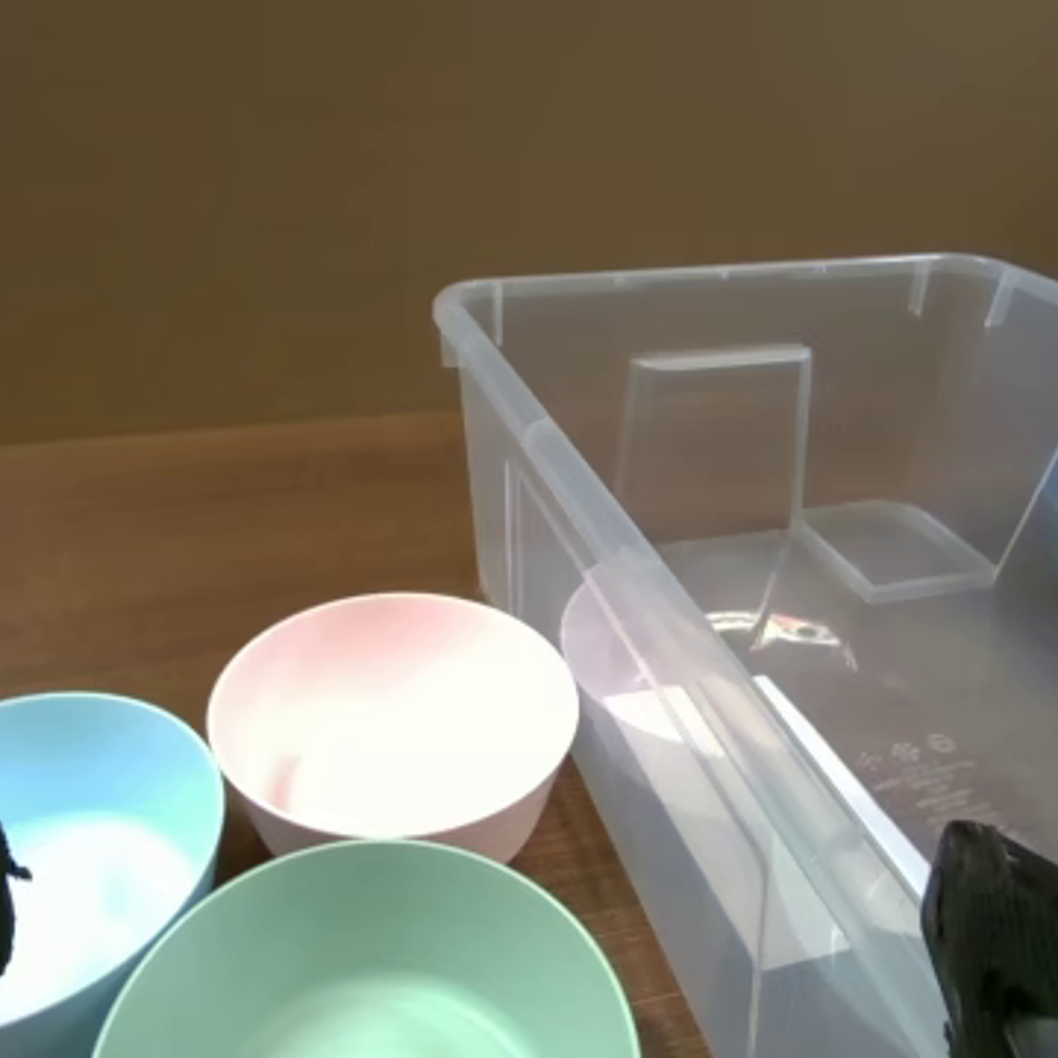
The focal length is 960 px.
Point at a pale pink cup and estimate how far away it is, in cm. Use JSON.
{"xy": [392, 718], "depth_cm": 35.7}
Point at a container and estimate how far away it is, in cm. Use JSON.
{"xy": [377, 950], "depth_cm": 26.0}
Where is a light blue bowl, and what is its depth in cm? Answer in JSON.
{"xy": [77, 765], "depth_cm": 31.3}
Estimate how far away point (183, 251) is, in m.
0.545
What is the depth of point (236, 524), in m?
0.500
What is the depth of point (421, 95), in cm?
53.0
